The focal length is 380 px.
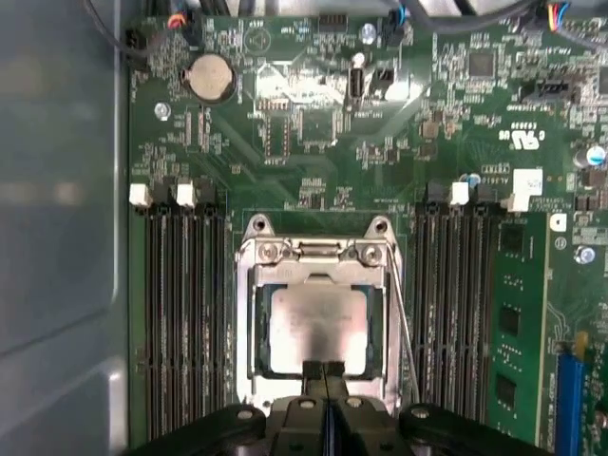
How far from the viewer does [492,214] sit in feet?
0.541

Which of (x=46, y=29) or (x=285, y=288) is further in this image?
(x=285, y=288)

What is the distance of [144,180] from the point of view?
0.579ft

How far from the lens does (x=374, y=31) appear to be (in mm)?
169

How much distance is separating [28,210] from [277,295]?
0.321ft

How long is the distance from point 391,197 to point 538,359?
3.39 inches

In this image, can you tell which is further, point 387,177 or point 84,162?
point 387,177

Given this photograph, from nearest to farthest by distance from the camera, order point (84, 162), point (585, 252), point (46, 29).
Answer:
point (46, 29) < point (84, 162) < point (585, 252)

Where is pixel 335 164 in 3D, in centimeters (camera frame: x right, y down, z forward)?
(1.6, -3.1, 17.3)

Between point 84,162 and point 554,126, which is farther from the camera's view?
point 554,126

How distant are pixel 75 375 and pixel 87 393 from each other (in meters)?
0.015

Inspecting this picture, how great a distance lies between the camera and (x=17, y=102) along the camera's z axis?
0.114 meters

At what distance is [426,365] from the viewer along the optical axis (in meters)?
0.173

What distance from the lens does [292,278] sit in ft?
0.551

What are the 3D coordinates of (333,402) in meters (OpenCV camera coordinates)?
(0.010, 0.055, 0.121)

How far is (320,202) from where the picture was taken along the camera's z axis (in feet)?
0.570

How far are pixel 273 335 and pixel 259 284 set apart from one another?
0.024 m

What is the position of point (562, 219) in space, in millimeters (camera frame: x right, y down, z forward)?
(119, -6, 170)

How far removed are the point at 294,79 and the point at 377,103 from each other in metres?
0.040

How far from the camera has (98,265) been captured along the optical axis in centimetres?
15.8

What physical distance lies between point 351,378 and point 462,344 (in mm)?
53

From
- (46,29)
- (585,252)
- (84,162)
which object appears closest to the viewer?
(46,29)

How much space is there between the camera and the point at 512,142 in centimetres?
17.0
